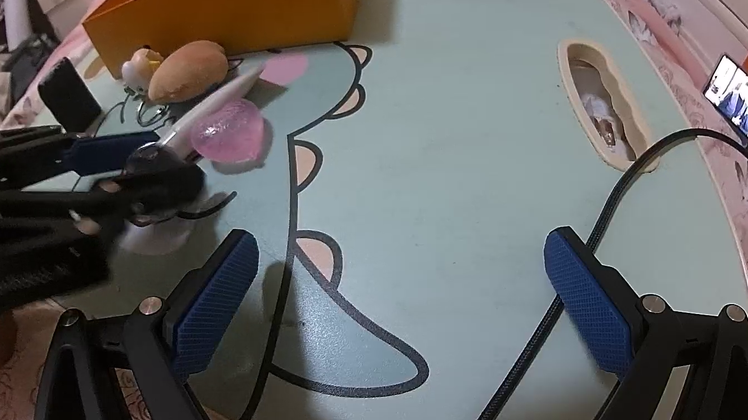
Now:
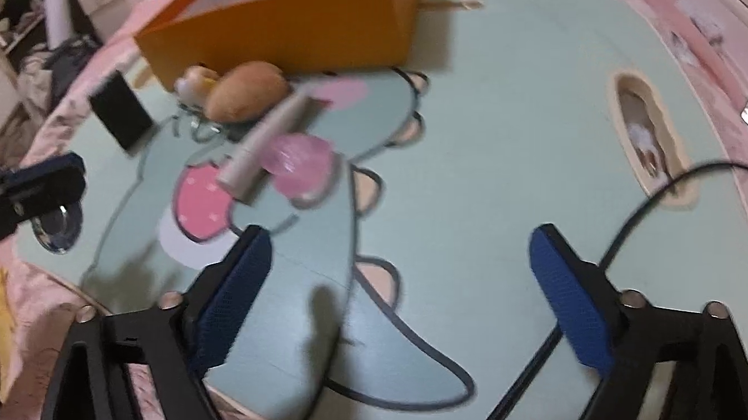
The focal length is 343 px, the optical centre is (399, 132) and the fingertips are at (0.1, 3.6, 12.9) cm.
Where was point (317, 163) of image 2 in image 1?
[252, 135]
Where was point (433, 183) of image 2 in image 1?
[374, 153]
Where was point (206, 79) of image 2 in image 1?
[151, 60]
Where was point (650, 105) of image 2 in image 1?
[605, 74]
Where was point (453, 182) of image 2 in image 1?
[396, 150]
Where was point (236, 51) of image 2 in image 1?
[182, 33]
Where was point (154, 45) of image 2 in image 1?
[102, 31]
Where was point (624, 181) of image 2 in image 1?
[581, 151]
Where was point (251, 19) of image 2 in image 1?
out of view
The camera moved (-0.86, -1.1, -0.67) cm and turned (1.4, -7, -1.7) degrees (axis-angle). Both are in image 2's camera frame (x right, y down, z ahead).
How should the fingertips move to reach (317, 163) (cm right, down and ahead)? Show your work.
Same point in image 1: (252, 135)
Lens distortion: small
With the camera's turn undone = (252, 135) rotated by (-1.4, 7, 1.7) degrees = (299, 140)
Disparity in y = 140 − 163 = -23 px
Pixels from centre = 140 − 132 = 8 px
Depth = (focal length × move down − pixels from centre × move ahead) ÷ disparity = (343 × (-1.1) − 8 × (-0.67)) ÷ (-23) = (-377.3 − (-5.36)) ÷ (-23) = -371.94 ÷ (-23) = 16.2 cm
Right of the camera = (x − centre x) × depth ÷ focal length = (317 − 399) × 16.2 ÷ 343 = -3.9 cm
Down from the camera = (y − centre y) × depth ÷ focal length = (163 − 132) × 16.2 ÷ 343 = 1.5 cm
From the fingertips = (right, down, depth) − fingertips = (-3.9, 1.5, 16.2) − (0.1, 3.6, 12.9) = (-4.0, -2.1, 3.3) cm
Between the fingers? no
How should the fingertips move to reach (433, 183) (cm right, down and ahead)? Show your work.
Same point in image 1: (374, 153)
Lens distortion: small
With the camera's turn undone = (374, 153) rotated by (-1.4, 7, 1.7) degrees = (415, 161)
Disparity in y = 161 − 183 = -22 px
Pixels from centre = 161 − 132 = 29 px
Depth = (focal length × move down − pixels from centre × move ahead) ÷ disparity = (343 × (-1.1) − 29 × (-0.67)) ÷ (-22) = (-377.3 − (-19.43)) ÷ (-22) = -357.87 ÷ (-22) = 16.3 cm
Right of the camera = (x − centre x) × depth ÷ focal length = (433 − 399) × 16.3 ÷ 343 = 1.6 cm
Down from the camera = (y − centre y) × depth ÷ focal length = (183 − 132) × 16.3 ÷ 343 = 2.4 cm
From the fingertips = (right, down, depth) − fingertips = (1.6, 2.4, 16.3) − (0.1, 3.6, 12.9) = (1.5, -1.2, 3.4) cm
Between the fingers? no
